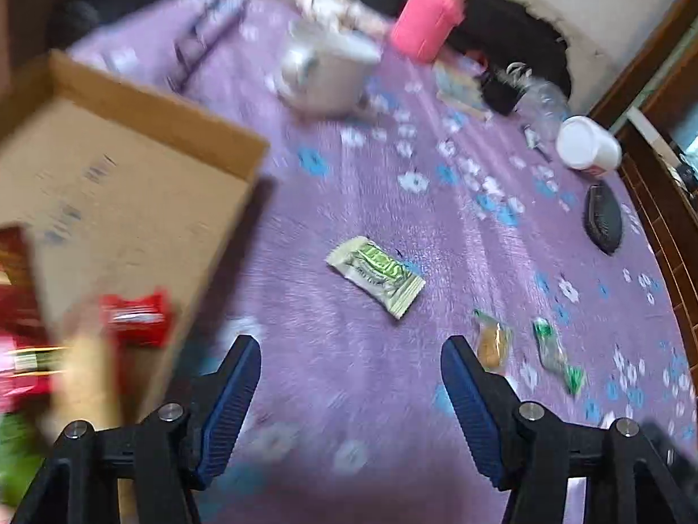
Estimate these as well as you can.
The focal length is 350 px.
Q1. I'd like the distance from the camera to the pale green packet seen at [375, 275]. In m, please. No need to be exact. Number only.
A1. 0.20

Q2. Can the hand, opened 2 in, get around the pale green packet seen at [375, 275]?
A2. yes

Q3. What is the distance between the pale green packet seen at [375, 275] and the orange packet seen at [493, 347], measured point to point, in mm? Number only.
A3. 94

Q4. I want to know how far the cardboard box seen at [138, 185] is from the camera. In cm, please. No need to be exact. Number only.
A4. 19

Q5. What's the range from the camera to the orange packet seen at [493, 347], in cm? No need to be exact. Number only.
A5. 21

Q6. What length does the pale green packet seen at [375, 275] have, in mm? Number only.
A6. 57

